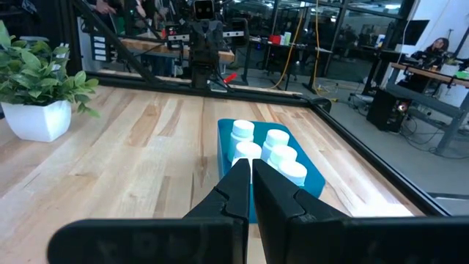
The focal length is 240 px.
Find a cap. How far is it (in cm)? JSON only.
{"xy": [292, 169], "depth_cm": 29.4}
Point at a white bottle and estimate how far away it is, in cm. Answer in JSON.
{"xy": [277, 138], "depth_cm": 36.3}
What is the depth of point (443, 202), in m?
1.932
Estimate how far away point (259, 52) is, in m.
5.022
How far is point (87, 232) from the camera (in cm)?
3.3
